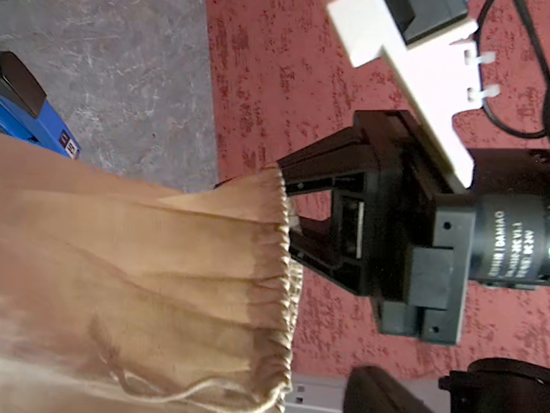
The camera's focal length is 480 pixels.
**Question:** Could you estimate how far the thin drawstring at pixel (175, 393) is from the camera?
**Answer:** Around 18.4 cm

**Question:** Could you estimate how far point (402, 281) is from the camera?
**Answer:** Around 24.1 cm

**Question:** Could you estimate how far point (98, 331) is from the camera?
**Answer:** Around 18.9 cm

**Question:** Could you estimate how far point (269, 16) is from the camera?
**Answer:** Around 83.6 cm

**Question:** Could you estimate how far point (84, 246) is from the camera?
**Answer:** Around 20.4 cm

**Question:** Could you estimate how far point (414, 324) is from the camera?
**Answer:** Around 24.4 cm

